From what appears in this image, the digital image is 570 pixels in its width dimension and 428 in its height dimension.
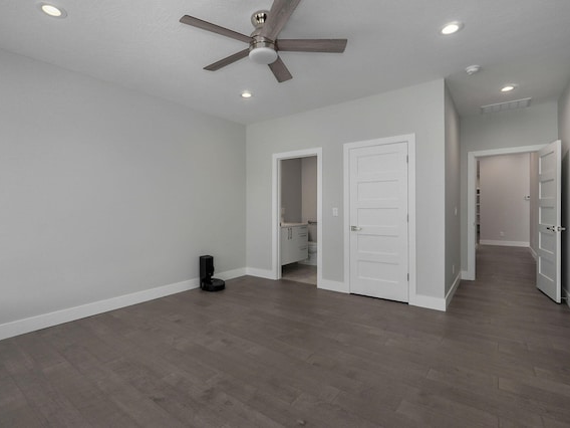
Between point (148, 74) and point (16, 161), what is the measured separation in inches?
62.3

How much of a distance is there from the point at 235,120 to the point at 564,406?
4961mm

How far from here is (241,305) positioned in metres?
3.73

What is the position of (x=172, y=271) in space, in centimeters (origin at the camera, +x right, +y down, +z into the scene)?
(-162, 82, 423)

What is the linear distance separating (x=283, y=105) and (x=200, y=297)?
2999mm

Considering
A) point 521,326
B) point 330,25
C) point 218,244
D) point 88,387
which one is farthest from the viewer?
point 218,244

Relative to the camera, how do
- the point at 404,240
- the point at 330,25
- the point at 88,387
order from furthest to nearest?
the point at 404,240, the point at 330,25, the point at 88,387

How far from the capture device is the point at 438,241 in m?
3.67

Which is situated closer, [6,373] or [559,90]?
[6,373]

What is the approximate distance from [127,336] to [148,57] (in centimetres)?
274

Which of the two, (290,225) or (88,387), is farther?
(290,225)

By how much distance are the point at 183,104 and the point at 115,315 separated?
2.95m

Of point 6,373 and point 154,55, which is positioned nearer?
point 6,373

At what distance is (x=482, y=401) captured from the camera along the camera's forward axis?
1.93 meters

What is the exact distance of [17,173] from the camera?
2821 mm

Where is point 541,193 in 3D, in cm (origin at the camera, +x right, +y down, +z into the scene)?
(364, -29, 441)

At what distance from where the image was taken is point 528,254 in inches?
307

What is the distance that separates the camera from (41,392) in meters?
1.95

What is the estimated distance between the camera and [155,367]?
2.28 metres

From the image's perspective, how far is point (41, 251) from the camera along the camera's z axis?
117 inches

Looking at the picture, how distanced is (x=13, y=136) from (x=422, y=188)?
444 centimetres

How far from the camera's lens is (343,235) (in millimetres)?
4355

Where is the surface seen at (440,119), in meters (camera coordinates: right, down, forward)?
(1.83, -1.13, 3.63)
